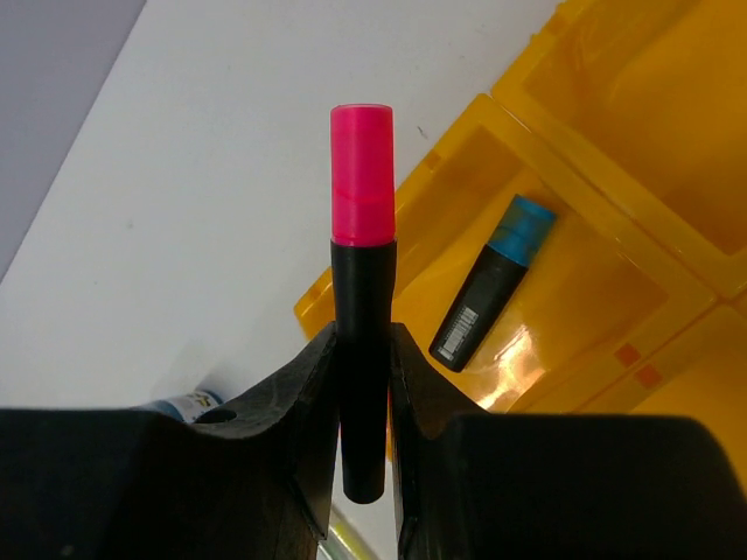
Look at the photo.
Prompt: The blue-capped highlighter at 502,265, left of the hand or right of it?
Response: I'd say right.

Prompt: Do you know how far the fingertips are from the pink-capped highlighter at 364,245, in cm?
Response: roughly 4.9 centimetres

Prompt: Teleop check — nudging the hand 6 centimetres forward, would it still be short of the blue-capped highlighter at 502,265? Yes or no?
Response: Yes.

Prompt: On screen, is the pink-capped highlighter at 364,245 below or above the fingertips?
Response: The pink-capped highlighter at 364,245 appears above the fingertips in the photo.

